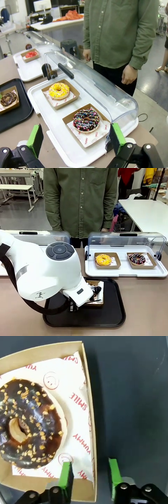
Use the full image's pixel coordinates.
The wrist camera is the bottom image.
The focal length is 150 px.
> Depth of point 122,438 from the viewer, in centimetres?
15.2 centimetres
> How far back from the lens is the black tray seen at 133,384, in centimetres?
13.5 centimetres
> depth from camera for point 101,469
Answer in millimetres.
167 millimetres
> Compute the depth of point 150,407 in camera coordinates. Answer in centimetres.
13.7 centimetres
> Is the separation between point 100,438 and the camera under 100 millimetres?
no
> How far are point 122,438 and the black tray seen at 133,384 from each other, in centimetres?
5.5 centimetres
